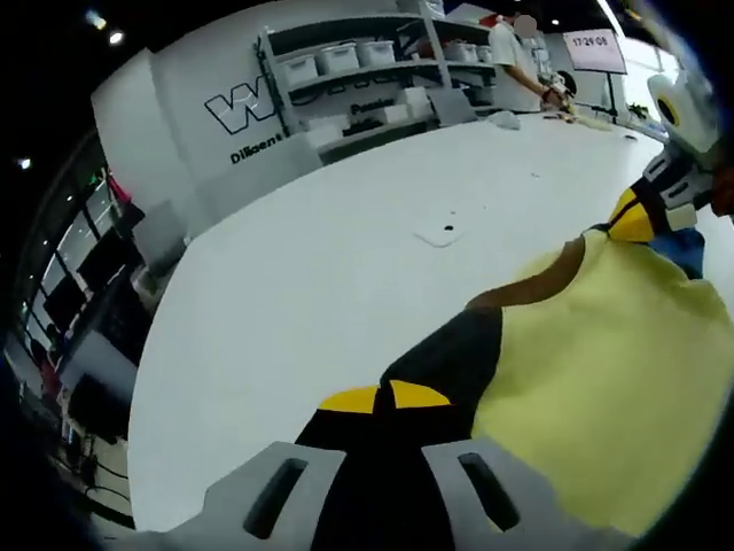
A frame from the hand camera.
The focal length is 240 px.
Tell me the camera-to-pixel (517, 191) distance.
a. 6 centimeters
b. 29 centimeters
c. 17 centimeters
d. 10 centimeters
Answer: b. 29 centimeters
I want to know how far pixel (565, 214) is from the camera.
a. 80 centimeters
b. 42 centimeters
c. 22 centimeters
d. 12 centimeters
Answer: c. 22 centimeters
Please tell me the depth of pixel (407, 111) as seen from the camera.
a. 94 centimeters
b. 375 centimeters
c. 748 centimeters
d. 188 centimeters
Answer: d. 188 centimeters
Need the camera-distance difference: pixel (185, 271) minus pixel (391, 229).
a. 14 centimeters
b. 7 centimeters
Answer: a. 14 centimeters
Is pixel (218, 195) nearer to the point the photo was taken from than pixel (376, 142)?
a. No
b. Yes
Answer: b. Yes
